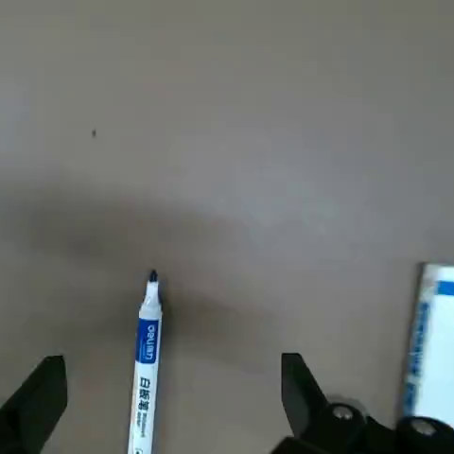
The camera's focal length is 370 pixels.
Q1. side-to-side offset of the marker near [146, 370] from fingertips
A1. 24 millimeters to the left or so.

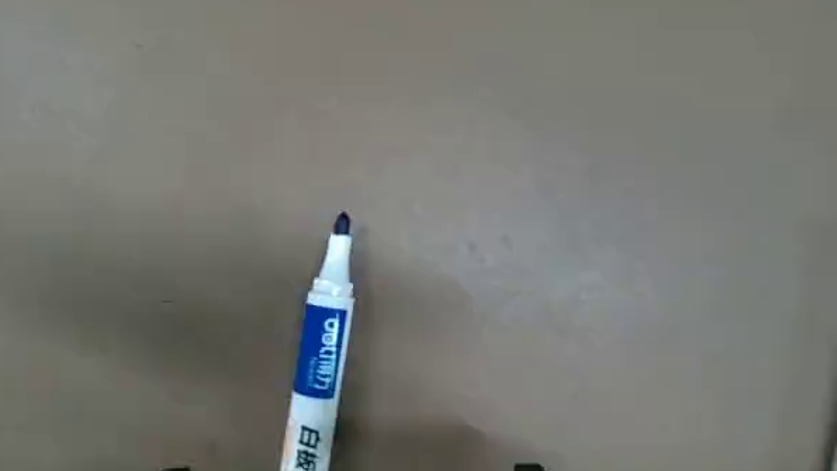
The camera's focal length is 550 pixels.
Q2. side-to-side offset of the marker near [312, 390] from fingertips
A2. 15 millimeters to the left or so.

